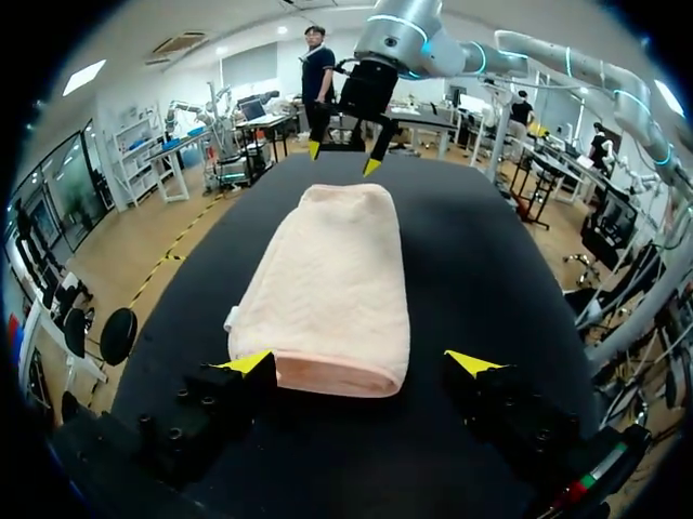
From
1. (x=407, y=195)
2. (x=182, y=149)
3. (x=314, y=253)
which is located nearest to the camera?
(x=314, y=253)

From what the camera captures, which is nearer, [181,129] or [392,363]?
[392,363]

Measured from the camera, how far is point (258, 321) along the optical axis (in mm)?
227

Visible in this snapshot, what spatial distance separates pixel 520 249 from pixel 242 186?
242.9 centimetres

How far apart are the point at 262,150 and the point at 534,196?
2778 millimetres

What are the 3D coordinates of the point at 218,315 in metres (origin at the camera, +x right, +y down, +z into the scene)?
(-0.179, 0.062, 0.256)

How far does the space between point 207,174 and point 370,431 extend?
9.679 ft

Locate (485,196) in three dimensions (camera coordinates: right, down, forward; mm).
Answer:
(337, -187, 508)

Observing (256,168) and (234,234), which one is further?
(256,168)

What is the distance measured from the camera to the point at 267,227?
39.1 cm

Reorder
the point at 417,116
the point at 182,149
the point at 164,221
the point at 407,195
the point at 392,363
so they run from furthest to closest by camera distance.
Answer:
the point at 182,149, the point at 164,221, the point at 417,116, the point at 407,195, the point at 392,363

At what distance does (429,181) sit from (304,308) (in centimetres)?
47.5

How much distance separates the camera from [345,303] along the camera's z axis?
245mm

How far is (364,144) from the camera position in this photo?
165.9 centimetres

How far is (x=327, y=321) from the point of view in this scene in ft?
0.74

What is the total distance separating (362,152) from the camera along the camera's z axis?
697mm

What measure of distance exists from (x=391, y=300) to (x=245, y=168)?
2304 mm

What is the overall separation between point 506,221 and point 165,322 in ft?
2.18

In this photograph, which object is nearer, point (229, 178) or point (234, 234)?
point (234, 234)

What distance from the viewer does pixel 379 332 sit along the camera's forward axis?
8.45 inches

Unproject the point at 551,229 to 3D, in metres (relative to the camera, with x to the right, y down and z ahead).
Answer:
(2.063, -0.404, 1.740)

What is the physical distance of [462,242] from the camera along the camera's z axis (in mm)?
366

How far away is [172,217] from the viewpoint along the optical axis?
5.836 feet
